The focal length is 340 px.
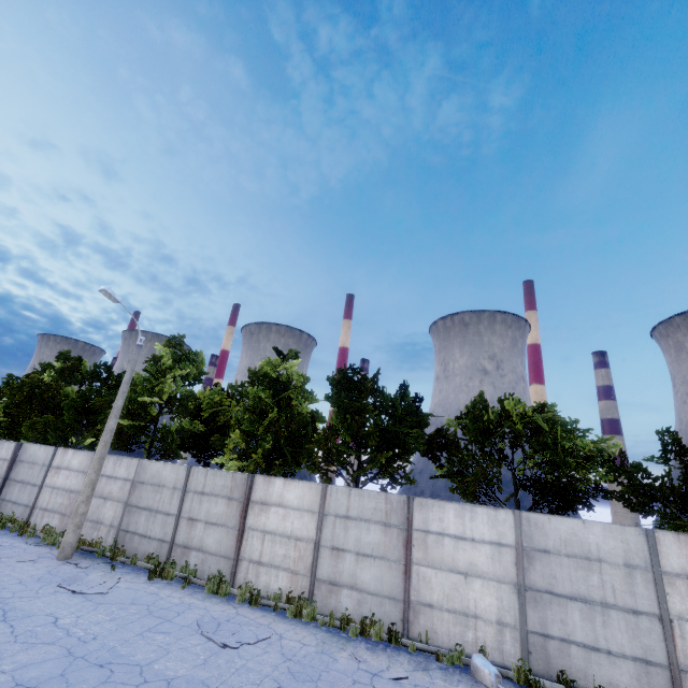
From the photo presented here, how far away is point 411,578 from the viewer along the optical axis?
400 inches

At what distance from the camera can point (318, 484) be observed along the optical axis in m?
12.2

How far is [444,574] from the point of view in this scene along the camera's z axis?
9906 mm

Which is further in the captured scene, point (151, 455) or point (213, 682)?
point (151, 455)

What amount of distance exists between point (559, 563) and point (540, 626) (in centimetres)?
159

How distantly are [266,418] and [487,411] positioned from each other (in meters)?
10.8

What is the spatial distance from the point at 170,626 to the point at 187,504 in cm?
521

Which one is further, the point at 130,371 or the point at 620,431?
the point at 620,431

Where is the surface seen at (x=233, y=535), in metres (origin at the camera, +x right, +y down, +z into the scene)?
(-4.01, 6.98, 12.52)

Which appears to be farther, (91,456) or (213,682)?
(91,456)

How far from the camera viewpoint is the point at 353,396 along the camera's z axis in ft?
55.1

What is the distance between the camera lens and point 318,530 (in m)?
11.6

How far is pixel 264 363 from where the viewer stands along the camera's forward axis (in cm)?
1881

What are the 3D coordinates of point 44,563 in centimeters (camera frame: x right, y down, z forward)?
(-1052, 772, 1209)

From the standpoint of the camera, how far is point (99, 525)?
1490 cm

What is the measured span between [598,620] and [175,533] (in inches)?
540

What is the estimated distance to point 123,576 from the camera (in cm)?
1180

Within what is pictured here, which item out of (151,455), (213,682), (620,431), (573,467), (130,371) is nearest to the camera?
(213,682)

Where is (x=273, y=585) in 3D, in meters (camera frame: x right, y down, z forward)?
(-2.35, 8.04, 11.46)

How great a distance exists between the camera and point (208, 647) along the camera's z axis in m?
8.02

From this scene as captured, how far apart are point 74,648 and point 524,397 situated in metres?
82.1

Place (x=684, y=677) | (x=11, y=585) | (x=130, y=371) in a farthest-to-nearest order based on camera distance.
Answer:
(x=130, y=371)
(x=11, y=585)
(x=684, y=677)

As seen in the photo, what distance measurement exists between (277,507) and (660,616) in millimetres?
10763
